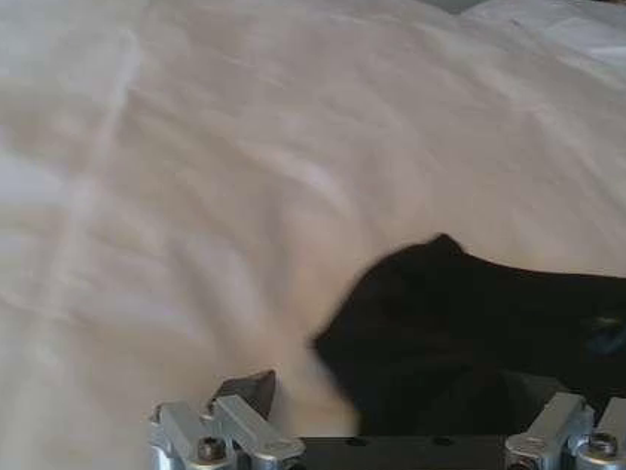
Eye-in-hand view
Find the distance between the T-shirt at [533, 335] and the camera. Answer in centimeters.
That's 27.6 cm.
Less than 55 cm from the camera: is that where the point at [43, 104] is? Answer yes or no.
yes
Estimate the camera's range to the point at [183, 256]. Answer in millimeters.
I'd estimate 244 mm.
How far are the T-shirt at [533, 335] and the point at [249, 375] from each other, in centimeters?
Roughly 14.7 cm in a straight line.
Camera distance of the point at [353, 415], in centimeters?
Maybe 20.6 cm.
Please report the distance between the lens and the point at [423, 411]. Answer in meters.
Roughly 0.197 m.
